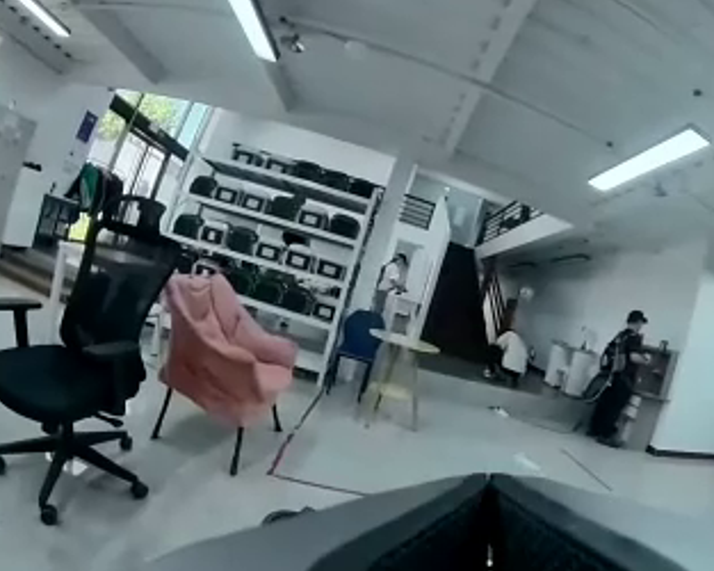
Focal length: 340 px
Between pixel [633, 288] and pixel [523, 117], the one more in the foreground is pixel [523, 117].
The Euclidean distance from pixel [334, 238] to pixel [628, 135] measures 2.9 m.
The camera sees pixel [400, 140] at a depth of 3.9 m.
